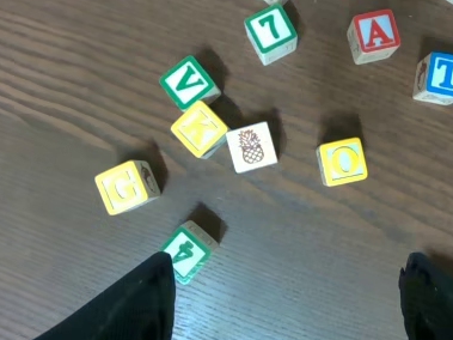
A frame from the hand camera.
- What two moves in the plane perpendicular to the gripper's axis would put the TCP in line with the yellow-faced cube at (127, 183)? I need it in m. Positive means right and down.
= -0.110, 0.076
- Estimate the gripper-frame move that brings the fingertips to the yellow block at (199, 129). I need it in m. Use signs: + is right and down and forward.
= -0.060, 0.043, 0.178
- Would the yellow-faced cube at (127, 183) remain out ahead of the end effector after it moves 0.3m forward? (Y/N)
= N.
